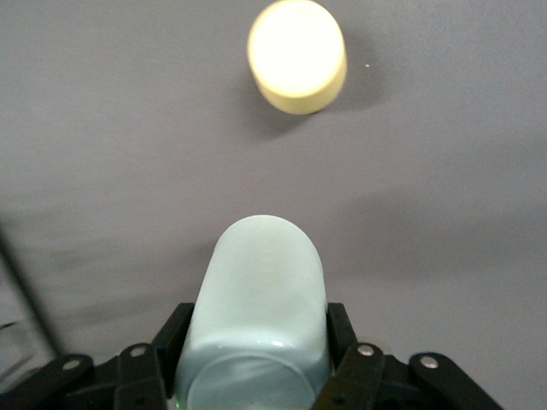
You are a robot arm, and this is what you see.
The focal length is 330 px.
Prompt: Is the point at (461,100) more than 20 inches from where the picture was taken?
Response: no

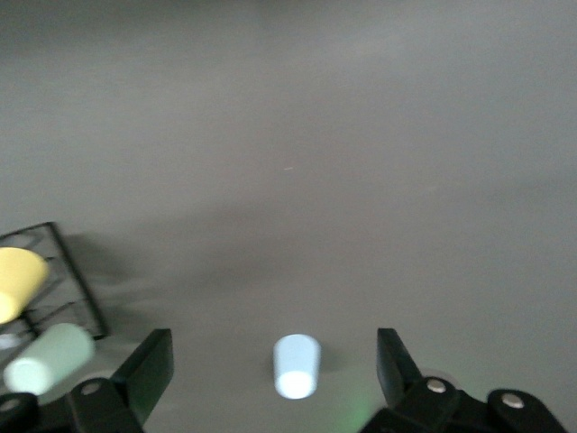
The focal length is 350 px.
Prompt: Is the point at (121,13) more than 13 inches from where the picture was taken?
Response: yes

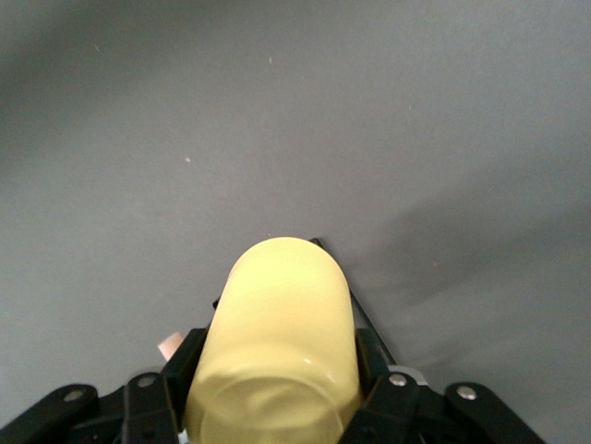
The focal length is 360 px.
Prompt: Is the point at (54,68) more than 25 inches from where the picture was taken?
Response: no

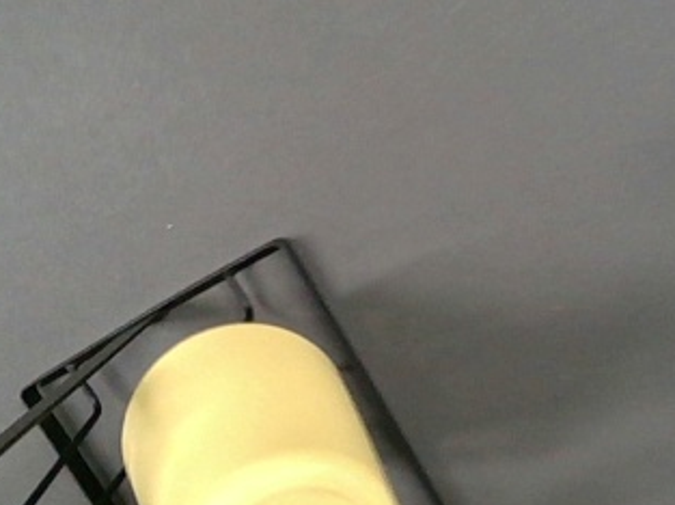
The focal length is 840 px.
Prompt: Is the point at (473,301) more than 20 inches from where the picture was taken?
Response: no

